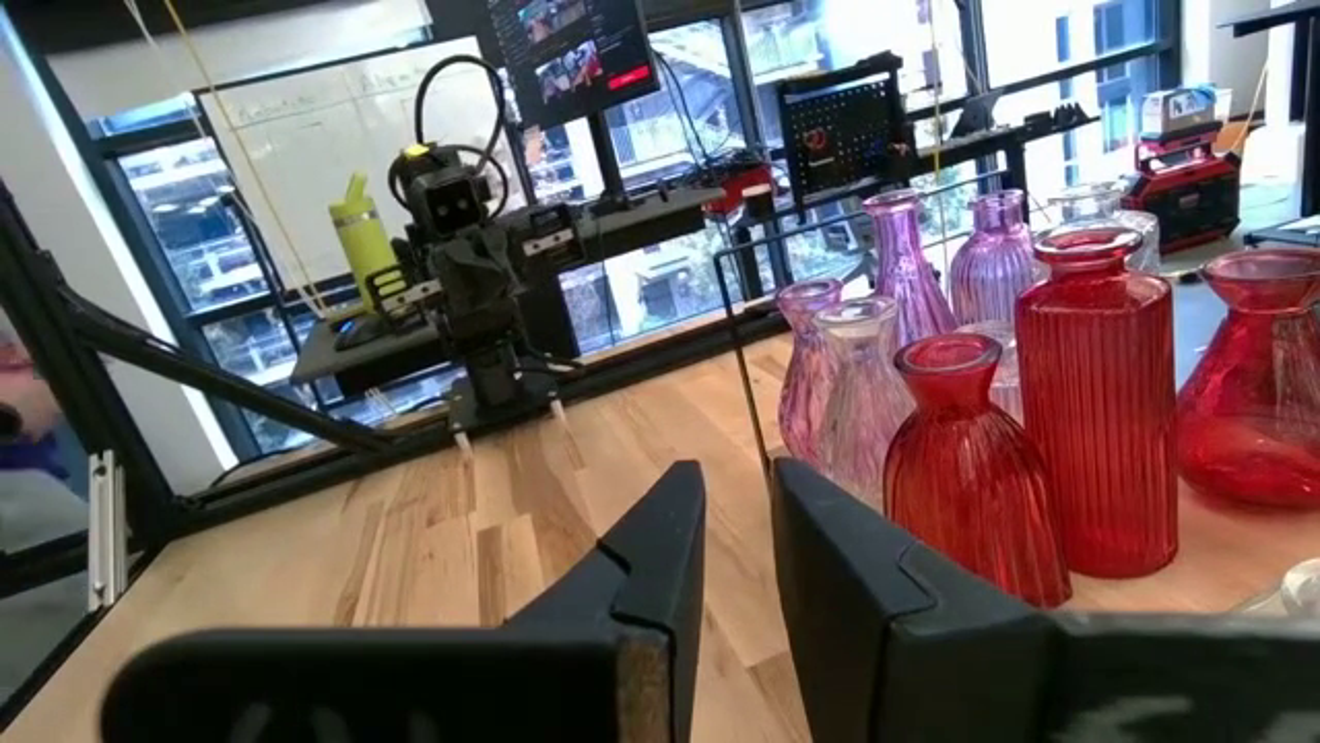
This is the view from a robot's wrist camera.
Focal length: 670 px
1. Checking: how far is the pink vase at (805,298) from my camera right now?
About 349mm from the camera.
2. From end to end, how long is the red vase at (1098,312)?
Estimated 138mm.
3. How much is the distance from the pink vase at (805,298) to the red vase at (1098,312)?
Somewhere around 142mm.
